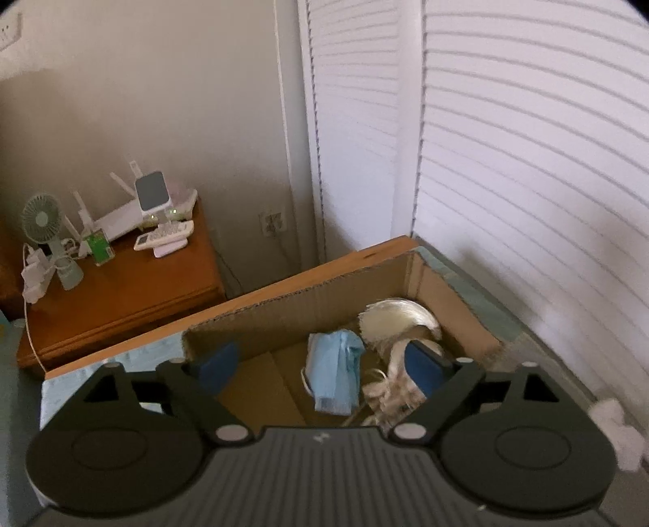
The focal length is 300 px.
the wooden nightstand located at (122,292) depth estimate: 46.1 cm.
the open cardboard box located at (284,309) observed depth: 26.0 cm.
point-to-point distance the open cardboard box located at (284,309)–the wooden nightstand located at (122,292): 38.4 cm.
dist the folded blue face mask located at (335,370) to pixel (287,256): 81.1 cm.
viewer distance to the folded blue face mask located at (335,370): 23.1 cm.
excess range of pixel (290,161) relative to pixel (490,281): 48.1 cm.
